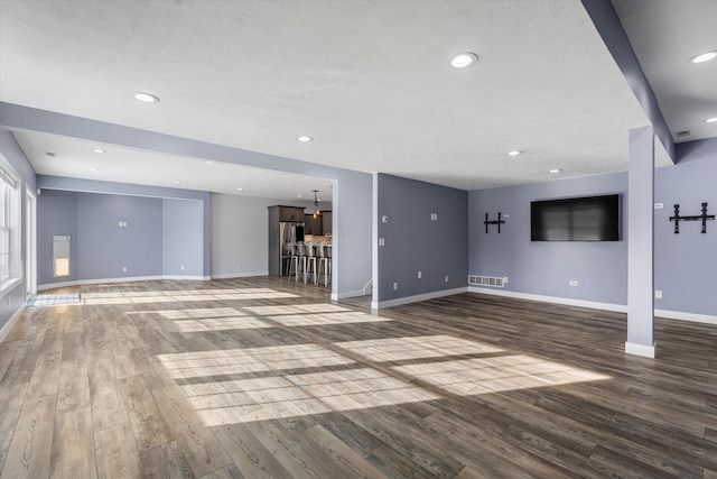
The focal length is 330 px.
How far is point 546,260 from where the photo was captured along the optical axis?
6.53 meters

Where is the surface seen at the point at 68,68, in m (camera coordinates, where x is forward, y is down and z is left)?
(2.33, -1.19, 2.02)

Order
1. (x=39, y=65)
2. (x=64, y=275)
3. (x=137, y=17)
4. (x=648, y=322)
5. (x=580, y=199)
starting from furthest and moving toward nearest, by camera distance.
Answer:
1. (x=64, y=275)
2. (x=580, y=199)
3. (x=648, y=322)
4. (x=39, y=65)
5. (x=137, y=17)

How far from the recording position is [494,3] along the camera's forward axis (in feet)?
5.28

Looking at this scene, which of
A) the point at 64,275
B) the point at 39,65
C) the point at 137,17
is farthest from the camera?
the point at 64,275

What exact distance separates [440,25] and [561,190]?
18.7 ft

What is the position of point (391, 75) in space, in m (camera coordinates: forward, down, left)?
(2.35, -1.15, -0.23)

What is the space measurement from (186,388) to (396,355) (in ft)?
6.32

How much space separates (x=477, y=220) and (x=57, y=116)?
7.20m

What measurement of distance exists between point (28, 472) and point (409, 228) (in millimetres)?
5551

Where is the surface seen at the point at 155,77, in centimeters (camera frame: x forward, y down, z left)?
(242, -117, 147)

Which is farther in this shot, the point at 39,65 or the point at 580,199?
the point at 580,199

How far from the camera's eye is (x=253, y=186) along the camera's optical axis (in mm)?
8516

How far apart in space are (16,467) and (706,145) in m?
7.66

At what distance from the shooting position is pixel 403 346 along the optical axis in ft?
12.3

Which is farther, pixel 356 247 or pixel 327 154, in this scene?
pixel 356 247

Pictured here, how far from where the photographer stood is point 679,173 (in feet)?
16.2

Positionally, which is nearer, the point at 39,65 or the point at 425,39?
the point at 425,39

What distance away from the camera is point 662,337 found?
13.3ft

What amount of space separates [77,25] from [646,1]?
10.5 feet

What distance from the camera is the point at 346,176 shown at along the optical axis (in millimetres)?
6273

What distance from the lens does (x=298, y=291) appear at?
7652 millimetres

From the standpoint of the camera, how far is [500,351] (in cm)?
357
